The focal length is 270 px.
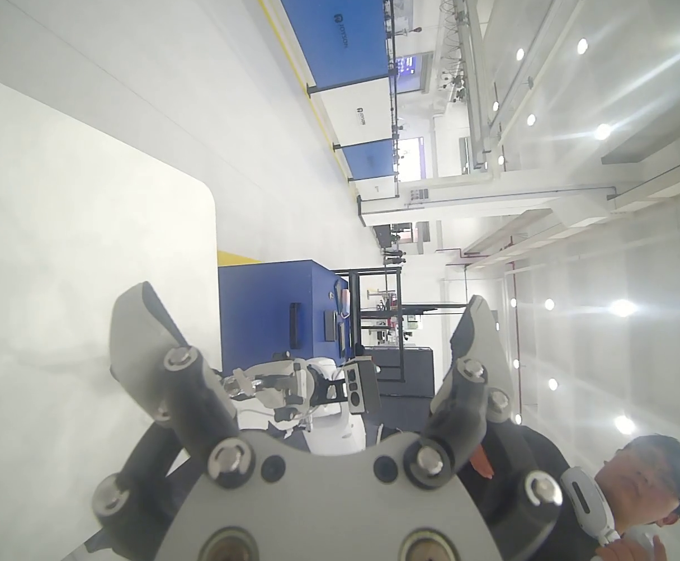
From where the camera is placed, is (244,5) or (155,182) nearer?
(155,182)

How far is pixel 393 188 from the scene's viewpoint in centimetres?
622.5

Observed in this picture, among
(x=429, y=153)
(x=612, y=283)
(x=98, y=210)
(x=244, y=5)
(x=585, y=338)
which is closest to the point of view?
(x=98, y=210)

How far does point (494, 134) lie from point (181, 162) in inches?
236.18

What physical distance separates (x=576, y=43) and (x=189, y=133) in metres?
5.513

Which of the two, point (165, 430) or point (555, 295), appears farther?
point (555, 295)

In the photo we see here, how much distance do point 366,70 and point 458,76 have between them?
330.3cm

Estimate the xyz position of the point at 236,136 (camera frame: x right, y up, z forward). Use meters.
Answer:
(-0.746, 1.034, 1.885)

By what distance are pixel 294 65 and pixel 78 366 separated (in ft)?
12.978

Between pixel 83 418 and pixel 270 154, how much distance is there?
2.473m

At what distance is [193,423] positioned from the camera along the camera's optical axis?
0.221 feet

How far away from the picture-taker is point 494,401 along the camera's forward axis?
8.0cm

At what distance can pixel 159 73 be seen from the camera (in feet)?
4.072

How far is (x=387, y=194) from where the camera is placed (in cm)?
647.3

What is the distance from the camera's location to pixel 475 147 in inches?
221.18

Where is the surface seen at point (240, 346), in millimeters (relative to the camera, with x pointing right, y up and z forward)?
(-318, -210, 839)

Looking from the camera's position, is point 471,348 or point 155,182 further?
point 155,182

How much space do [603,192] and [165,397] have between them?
18.989ft

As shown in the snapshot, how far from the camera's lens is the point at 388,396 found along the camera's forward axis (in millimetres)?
4536

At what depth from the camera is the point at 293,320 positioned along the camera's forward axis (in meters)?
0.797

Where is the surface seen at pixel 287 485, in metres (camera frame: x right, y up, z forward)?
(-0.012, -0.045, 0.056)

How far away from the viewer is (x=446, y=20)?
4.378m

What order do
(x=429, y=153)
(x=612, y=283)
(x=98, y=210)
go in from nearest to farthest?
(x=98, y=210)
(x=612, y=283)
(x=429, y=153)
